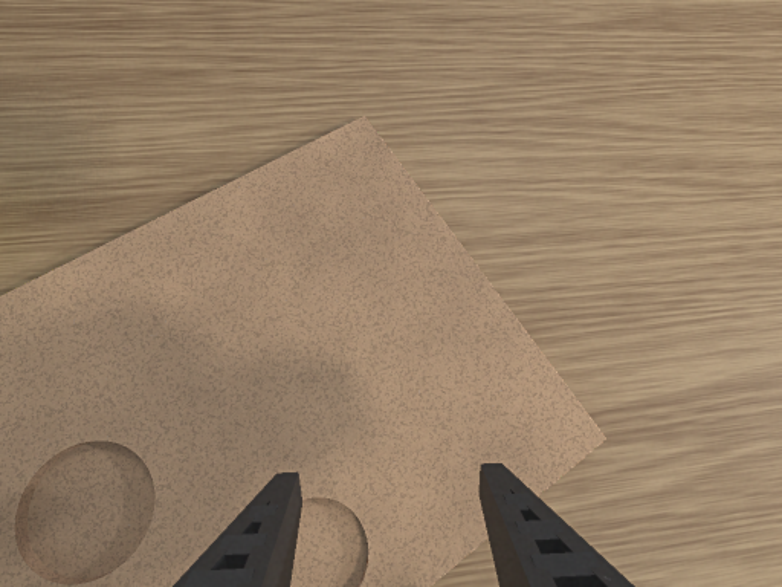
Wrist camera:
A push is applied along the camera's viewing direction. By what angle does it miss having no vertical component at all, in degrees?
72°

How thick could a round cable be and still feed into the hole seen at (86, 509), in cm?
3.7 cm

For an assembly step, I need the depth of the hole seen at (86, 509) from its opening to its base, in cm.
0.5 cm

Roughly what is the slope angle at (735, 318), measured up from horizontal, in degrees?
0°

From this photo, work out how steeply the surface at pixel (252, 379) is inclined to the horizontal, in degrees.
0°

